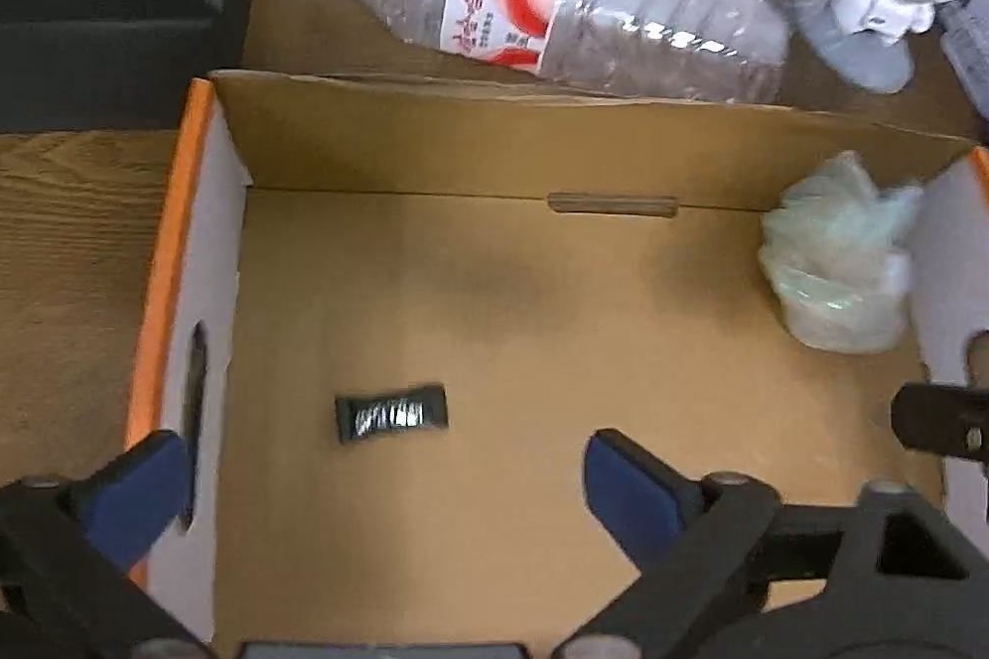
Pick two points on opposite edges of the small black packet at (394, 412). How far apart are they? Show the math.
True size ≈ 3.8 cm
Edge pixels: (337, 420), (446, 406)
Size in pixels = √((446 − 337)² + (420 − 406)²) = 110 px
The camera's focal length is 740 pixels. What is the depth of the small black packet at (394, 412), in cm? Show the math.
Depth = focal length × true size / size in pixels = 740 × 3.8 / 110 = 25.6 cm
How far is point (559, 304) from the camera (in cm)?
27.6
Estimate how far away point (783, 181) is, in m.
0.275
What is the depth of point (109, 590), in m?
0.070
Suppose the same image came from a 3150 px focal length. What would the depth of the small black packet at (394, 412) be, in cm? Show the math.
Depth = focal length × true size / size in pixels = 3150 × 3.8 / 110 = 108.8 cm
